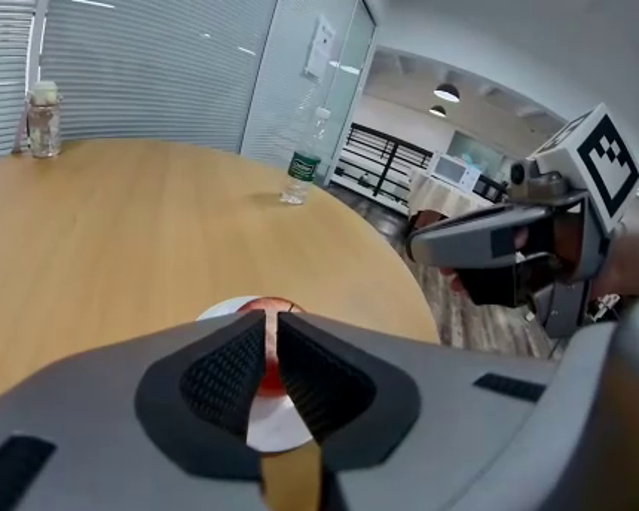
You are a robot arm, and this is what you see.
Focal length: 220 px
Operator: The spot at 226,54: more than 40 centimeters from the lens or not? (Y/N)
Robot: Y.
Operator: Are the camera and the spot at 401,238 less than 140 centimeters apart? (Y/N)
Robot: N.
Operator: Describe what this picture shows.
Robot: A gripper reaches over a round wooden table towards a white plate with something red on it, while a second hand-held gripper bearing a black-and-white marker is on the right and a bottle and a jar stand farther back.
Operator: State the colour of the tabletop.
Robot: Light wood brown
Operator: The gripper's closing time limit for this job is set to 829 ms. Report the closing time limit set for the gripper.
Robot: 829 ms
Operator: How far would I have to move to get from the plate seen at 223,308 to the spot at 346,358 in a straight line (cm)? Leave out the unit.
Robot: 20
Operator: How far off is the spot at 346,358 from whoever took this picture (cm)? Leave out the unit.
Robot: 8
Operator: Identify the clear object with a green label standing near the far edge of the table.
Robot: It is a clear plastic bottle.
